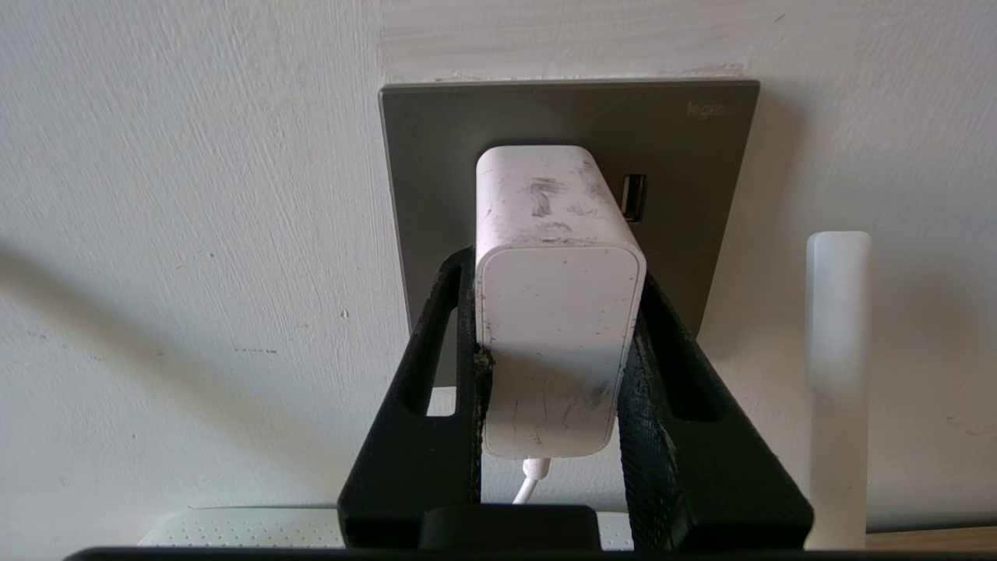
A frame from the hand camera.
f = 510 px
Q1. Now find how far the dark grey wall socket is from the white adapter.
A1. 4.9 centimeters

Q2. How long is the white adapter, as best you can tell?
A2. 7.1 centimeters

Q3. Measure the width of the white adapter from the image.
A3. 3.0 centimeters

Q4. What's nearer the camera in this picture, the dark grey wall socket or the white adapter?
A4. the white adapter

